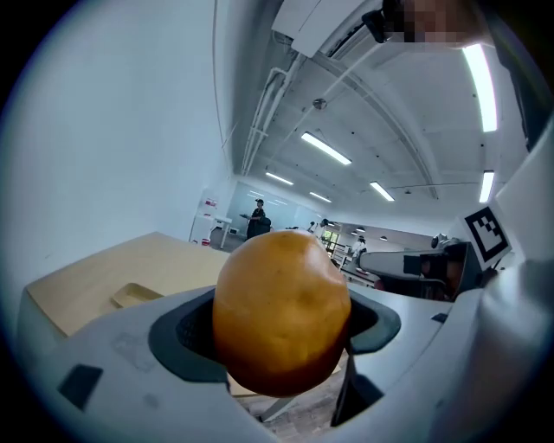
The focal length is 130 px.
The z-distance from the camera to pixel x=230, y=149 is 2.68 m.
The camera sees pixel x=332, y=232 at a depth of 5.54 m.
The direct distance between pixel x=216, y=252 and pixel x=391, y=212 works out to 5.34 m.
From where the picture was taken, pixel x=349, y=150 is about 2.97 m away.
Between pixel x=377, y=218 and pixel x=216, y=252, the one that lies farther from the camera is pixel x=377, y=218.
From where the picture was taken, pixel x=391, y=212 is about 3.78 m away.
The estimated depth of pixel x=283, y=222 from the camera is 5.54 m.
